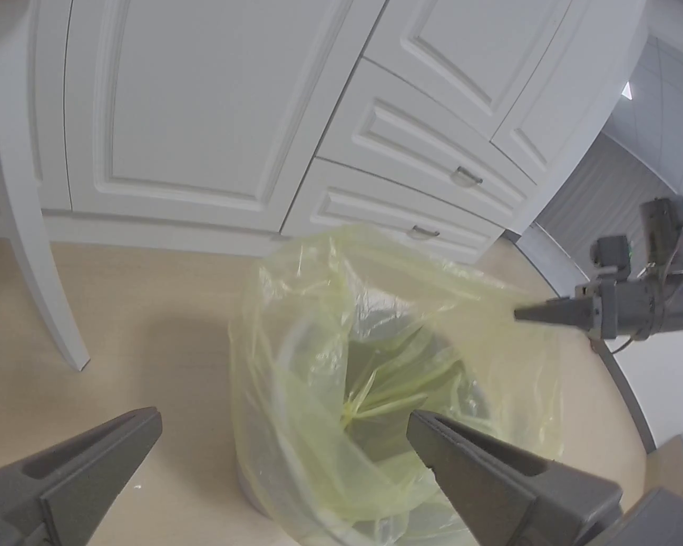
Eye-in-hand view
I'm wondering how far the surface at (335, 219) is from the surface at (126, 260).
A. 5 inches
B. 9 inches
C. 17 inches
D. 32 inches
C
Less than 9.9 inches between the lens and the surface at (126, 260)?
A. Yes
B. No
B
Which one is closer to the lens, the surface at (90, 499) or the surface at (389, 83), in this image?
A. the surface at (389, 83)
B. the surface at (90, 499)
B
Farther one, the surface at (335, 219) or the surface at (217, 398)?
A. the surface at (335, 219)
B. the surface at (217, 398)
A
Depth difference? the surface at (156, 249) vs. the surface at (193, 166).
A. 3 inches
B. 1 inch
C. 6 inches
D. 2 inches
A
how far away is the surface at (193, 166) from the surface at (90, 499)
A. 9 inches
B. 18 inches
B
